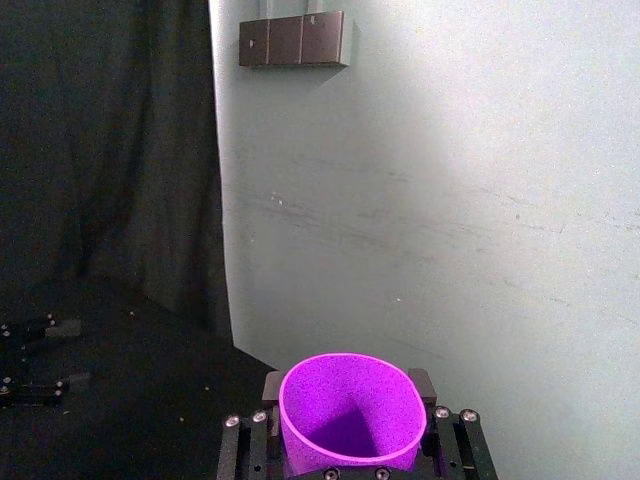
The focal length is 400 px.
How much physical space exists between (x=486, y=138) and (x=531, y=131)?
66mm

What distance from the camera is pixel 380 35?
2.334ft

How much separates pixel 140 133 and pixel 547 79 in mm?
800

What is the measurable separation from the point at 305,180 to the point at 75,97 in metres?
0.483

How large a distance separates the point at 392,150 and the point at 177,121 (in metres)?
0.511

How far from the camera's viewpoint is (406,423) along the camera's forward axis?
0.479 ft

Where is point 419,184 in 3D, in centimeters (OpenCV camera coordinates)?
(18.3, -10.3, 72.1)

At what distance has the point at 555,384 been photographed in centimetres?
65.2

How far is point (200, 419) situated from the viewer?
0.488 m

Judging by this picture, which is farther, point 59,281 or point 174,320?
point 59,281

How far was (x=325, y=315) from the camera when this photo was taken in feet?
2.994

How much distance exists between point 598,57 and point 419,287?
0.452 metres

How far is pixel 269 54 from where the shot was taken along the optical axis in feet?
2.701

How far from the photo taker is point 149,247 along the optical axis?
0.961m

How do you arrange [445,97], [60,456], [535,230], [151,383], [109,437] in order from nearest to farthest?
1. [60,456]
2. [109,437]
3. [151,383]
4. [535,230]
5. [445,97]

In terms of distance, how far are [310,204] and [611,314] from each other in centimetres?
57.4

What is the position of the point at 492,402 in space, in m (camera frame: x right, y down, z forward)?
(0.320, 0.299, 0.722)

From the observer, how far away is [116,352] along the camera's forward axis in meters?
0.607

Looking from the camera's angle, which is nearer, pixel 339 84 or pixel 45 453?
pixel 45 453

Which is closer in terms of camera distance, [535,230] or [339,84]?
[535,230]

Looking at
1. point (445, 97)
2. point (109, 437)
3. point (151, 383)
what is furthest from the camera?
point (445, 97)

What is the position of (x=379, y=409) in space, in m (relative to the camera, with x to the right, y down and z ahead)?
(0.024, 0.067, 0.155)

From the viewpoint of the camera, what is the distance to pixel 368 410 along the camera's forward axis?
15.8cm
